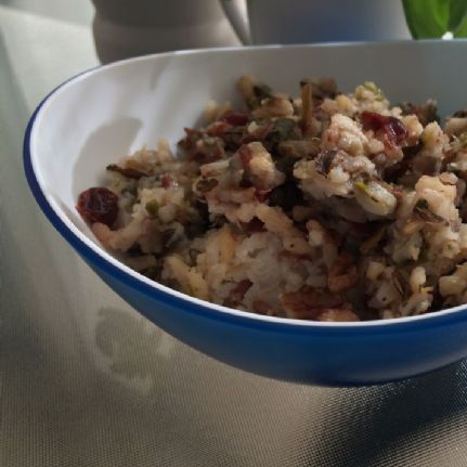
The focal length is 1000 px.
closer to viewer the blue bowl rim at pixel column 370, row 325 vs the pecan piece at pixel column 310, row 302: the blue bowl rim
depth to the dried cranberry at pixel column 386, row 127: 27.3 centimetres
